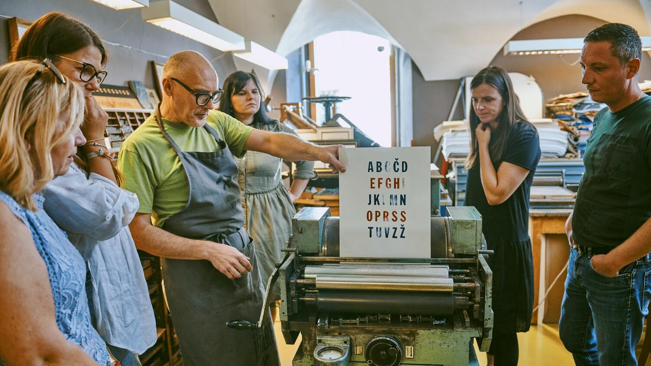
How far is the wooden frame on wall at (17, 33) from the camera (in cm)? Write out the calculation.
Edges: (29, 21), (9, 55)
Actual size: about 24.9 cm
Apparent size = sqrt((29 - 9)^2 + (55 - 21)^2) = 39 px
Focal length: about 420 px
Distance from the camera = focal length * actual size / apparent size = 420 * 24.9 / 39 = 268.2 cm
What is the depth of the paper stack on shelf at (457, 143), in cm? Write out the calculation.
Edges: (446, 132), (446, 160)
Actual size: about 21.5 cm
Apparent size = 160 - 132 = 28 px
Distance from the camera = focal length * actual size / apparent size = 420 * 21.5 / 28 = 322.5 cm
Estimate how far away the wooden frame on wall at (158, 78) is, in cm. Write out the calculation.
Edges: (161, 63), (159, 99)
Actual size: about 35.2 cm
Apparent size = sqrt((161 - 159)^2 + (99 - 63)^2) = 36 px
Distance from the camera = focal length * actual size / apparent size = 420 * 35.2 / 36 = 410.7 cm
